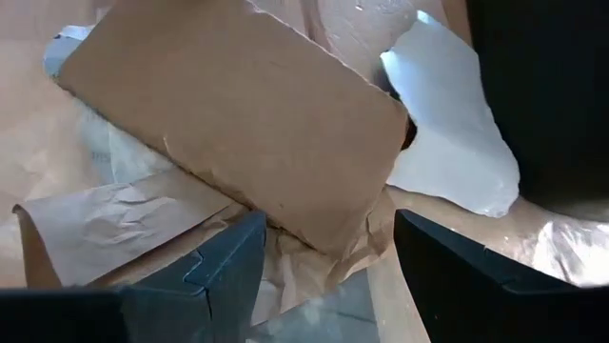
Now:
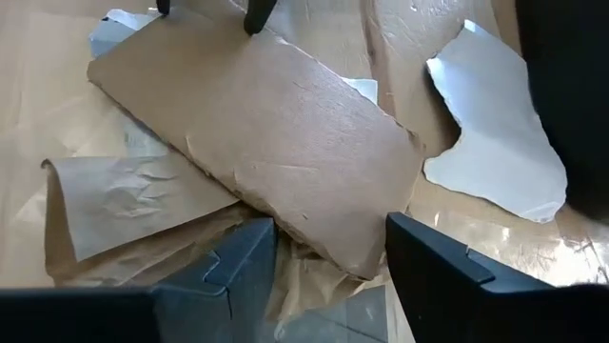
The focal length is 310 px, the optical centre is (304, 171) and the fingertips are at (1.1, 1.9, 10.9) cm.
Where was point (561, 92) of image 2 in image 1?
[510, 87]
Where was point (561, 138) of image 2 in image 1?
[513, 134]
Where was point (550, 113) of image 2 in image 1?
[501, 108]
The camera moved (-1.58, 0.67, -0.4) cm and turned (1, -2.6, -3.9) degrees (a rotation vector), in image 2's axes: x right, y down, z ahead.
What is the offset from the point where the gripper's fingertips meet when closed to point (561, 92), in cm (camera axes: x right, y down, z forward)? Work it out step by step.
Same point in image 1: (510, 87)
Lens distortion: small
With the camera's turn undone = (510, 87) rotated by (-1, 2.6, 3.9) degrees = (535, 105)
Disparity in x = 535 - 561 = -26 px
Pixels from centre = 535 - 304 = 231 px
Depth = (focal length * move right - pixels from centre * move ahead) / disparity = (310 * (-1.58) - 231 * (-0.4)) / (-26) = (-489.8 - (-92.4)) / (-26) = -397.4 / (-26) = 15.3 cm
Right of the camera ~ 12.9 cm
Down from the camera ~ -4.0 cm
From the fingertips = (right, down, depth) - fingertips = (12.9, -4.0, 15.3) - (1.1, 1.9, 10.9) = (11.8, -5.9, 4.4) cm
Between the fingers? no
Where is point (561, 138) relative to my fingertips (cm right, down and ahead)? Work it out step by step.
Same point in image 1: (513, 134)
Lens distortion: small
With the camera's turn undone = (513, 134) rotated by (-1, 2.6, 3.9) degrees = (536, 154)
Disparity in x = 536 - 561 = -25 px
Pixels from centre = 536 - 304 = 232 px
Depth = (focal length * move right - pixels from centre * move ahead) / disparity = (310 * (-1.58) - 232 * (-0.4)) / (-25) = (-489.8 - (-92.8)) / (-25) = -397 / (-25) = 15.9 cm
Right of the camera ~ 13.4 cm
Down from the camera ~ -1.7 cm
From the fingertips = (right, down, depth) - fingertips = (13.4, -1.7, 15.9) - (1.1, 1.9, 10.9) = (12.3, -3.6, 5.0) cm
Between the fingers? no
